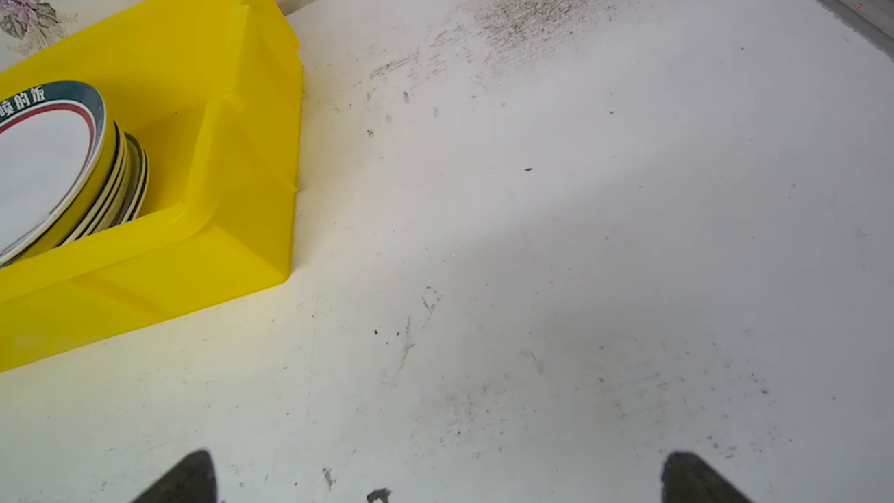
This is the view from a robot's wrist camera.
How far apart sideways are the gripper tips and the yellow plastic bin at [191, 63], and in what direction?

Looks like 215 millimetres left.

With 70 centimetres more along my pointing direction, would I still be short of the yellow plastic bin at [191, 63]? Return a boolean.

false

